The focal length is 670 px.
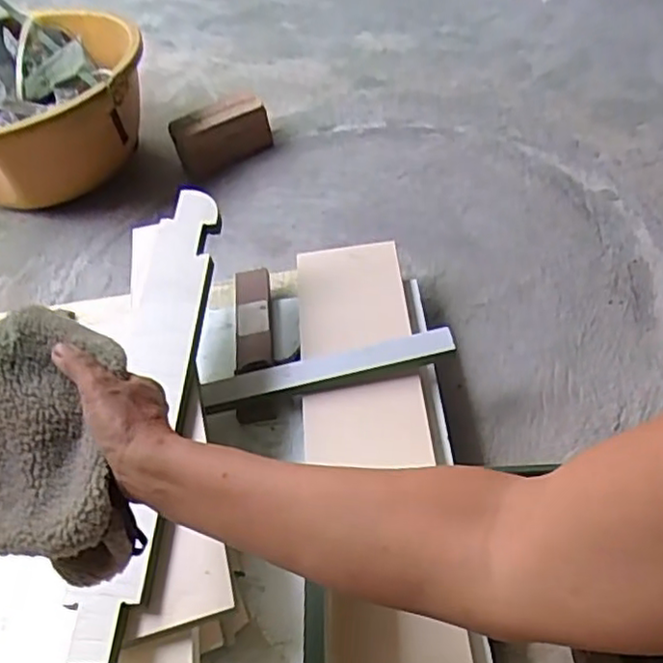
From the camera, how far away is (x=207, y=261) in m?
0.782

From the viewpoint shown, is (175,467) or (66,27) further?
(66,27)

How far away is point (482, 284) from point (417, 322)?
113mm

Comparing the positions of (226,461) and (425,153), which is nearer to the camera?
(226,461)

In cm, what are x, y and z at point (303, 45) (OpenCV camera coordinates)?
(-4.9, -56.5, 147.4)

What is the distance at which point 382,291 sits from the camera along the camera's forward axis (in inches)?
36.28

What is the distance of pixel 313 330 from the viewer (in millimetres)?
912

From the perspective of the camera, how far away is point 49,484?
1.390 ft

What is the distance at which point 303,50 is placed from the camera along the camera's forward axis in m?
1.456

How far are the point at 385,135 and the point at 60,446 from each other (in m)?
0.929

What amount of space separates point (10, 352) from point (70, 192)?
766 mm

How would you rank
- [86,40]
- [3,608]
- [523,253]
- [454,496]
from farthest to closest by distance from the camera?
[86,40]
[523,253]
[3,608]
[454,496]

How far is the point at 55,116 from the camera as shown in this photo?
3.468ft

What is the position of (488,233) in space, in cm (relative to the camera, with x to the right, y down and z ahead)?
(24.1, -14.4, 103.4)

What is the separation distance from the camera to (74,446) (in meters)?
0.436

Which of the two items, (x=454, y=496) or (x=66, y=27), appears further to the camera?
(x=66, y=27)

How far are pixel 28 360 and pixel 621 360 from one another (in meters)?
0.672

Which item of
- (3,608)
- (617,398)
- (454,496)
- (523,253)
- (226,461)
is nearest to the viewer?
(454,496)

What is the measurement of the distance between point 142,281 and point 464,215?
0.513 meters

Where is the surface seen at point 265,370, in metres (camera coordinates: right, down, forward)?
(-0.074, 0.048, 0.786)

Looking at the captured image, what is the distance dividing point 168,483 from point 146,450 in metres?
0.025

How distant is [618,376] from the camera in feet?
2.661

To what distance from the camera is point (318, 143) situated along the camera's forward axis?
49.49 inches
